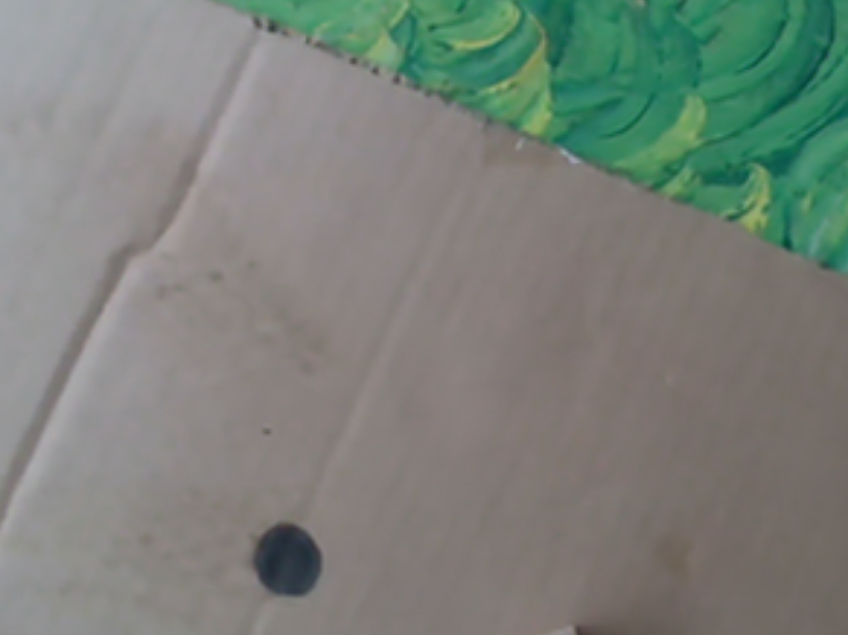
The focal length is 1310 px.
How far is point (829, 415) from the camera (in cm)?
41.9
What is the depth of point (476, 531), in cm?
41.6
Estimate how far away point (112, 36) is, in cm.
42.4
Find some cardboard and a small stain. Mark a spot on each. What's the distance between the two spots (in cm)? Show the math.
Cardboard: pixel (123, 292), depth ≈ 41.9 cm
Small stain: pixel (287, 560), depth ≈ 41.5 cm
Gap across the image ≈ 10.0 cm
Depth gap = 41.9 - 41.5 = 0.4 cm
Straight-line distance = √(gap across the image² + depth gap²) = √(10.0² + 0.4²) = 10.0 cm
